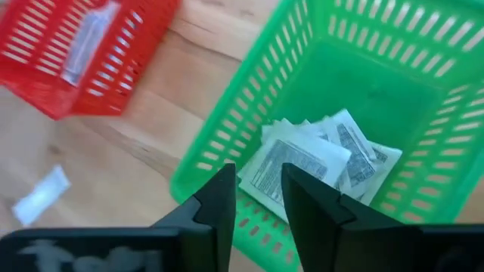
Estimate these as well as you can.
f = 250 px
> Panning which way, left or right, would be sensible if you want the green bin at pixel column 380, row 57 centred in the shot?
Right.
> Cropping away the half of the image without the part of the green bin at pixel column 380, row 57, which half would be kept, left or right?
Right.
